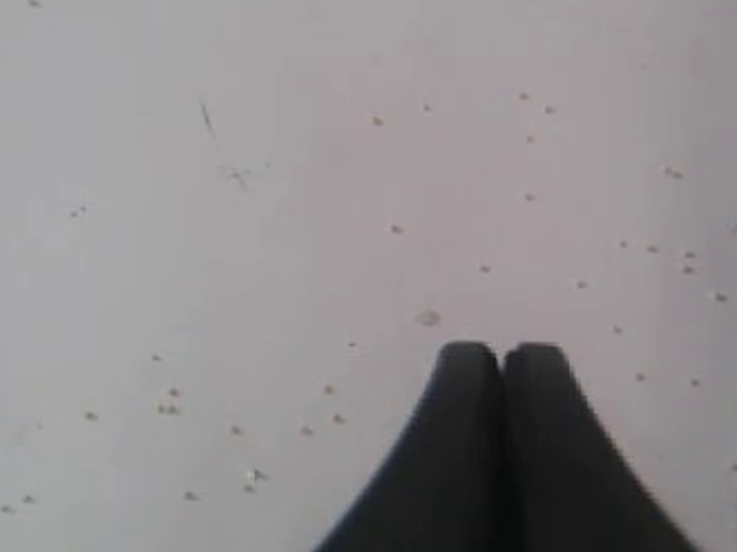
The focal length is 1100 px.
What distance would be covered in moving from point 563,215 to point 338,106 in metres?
0.061

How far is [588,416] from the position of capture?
98 millimetres

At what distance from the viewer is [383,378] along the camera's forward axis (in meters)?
0.263

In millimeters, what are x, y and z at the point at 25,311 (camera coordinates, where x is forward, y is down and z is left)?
(264, 7, 77)

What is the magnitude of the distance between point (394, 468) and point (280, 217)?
17.5cm

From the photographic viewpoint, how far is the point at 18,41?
0.870ft

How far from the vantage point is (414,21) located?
264mm

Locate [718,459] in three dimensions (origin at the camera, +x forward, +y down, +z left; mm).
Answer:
(261, 43, -83)

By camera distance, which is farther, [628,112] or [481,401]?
[628,112]

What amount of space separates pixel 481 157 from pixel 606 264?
40 mm

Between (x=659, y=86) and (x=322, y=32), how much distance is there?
8.4cm

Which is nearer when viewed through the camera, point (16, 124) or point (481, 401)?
point (481, 401)

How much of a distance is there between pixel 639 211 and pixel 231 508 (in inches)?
4.59

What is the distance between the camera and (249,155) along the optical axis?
10.39 inches

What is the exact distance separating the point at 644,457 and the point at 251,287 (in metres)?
0.100

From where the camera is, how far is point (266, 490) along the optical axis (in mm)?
263

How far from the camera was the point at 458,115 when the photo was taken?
263mm

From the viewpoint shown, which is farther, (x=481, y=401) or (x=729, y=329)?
(x=729, y=329)

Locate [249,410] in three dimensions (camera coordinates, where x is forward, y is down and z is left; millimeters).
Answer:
(263, 30, 27)

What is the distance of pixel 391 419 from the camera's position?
26.2 cm

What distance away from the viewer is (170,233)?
26.4 centimetres
